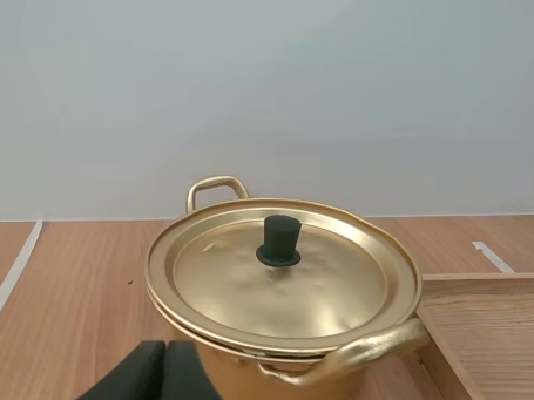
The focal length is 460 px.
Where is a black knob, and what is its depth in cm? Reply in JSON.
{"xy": [277, 252], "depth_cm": 27.5}
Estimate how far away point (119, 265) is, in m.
0.415
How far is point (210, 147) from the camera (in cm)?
45.6
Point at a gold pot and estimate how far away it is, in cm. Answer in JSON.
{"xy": [293, 293], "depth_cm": 25.7}
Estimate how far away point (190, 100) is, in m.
0.431
